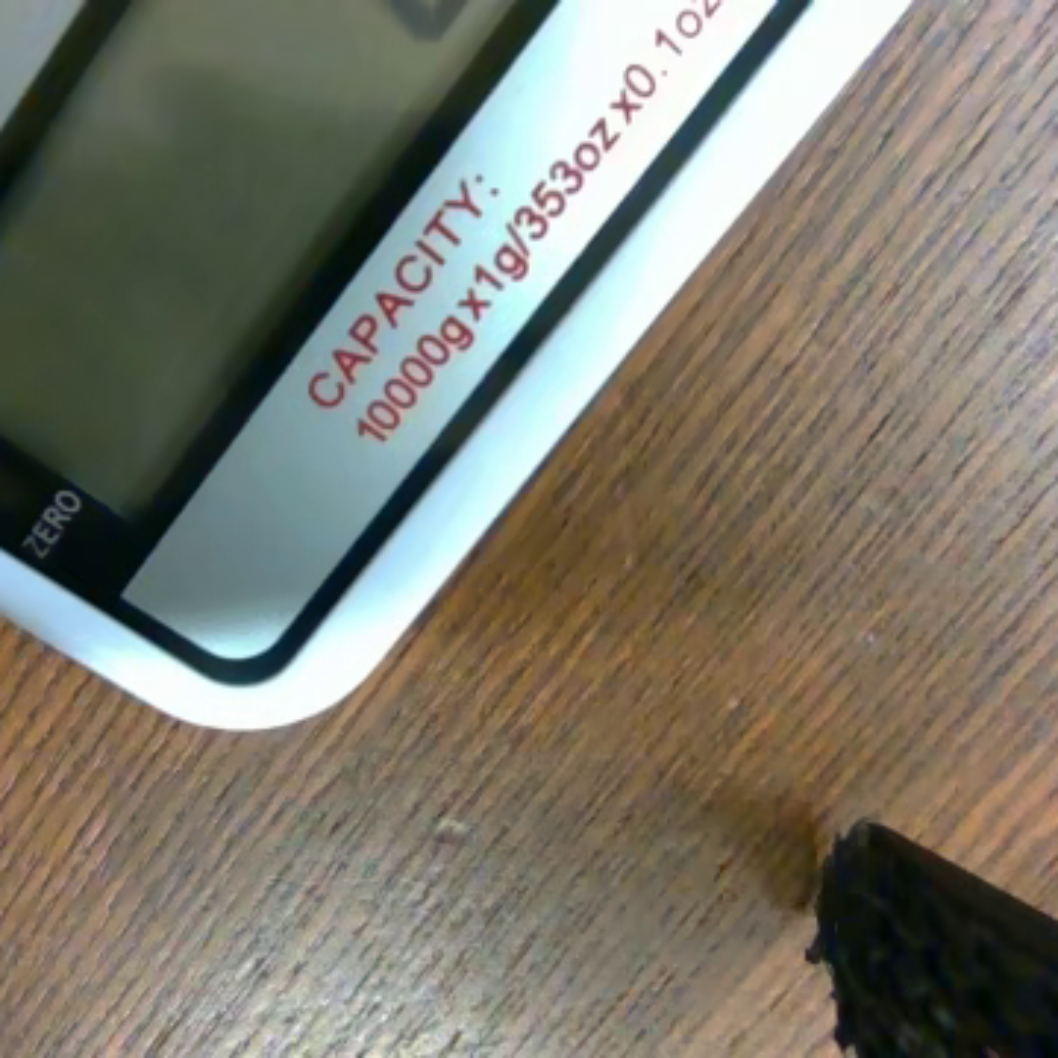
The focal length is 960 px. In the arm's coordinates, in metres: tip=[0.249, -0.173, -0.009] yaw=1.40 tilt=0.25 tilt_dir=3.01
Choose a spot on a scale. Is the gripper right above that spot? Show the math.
Scale: pixel (151, 289)
Where the gripper would land: (384, 846)
Offset right in the picture ≈ -0.018 m
Offset up in the picture ≈ 0.056 m
Picture right, in the arm's axes = (cos(yaw), sin(yaw)) = (cos(1.40), sin(1.40)) = (0.170, 0.985)
Picture up, in the arm's axes = (-sin(yaw), cos(yaw)) = (-0.985, 0.170)
Move = offset right * picture right + offset up * picture up = -0.018 * (0.170, 0.985) + 0.056 * (-0.985, 0.170) = (-0.058, -0.008) m
New position = tip + move = (0.249, -0.173) + (-0.058, -0.008) = (0.191, -0.181) m
Distance to move = sqrt((-0.058)^2 + (-0.008)^2) = 0.059 m
Lined up (within 0.02 m)? 0.059 >= 0.02, so no
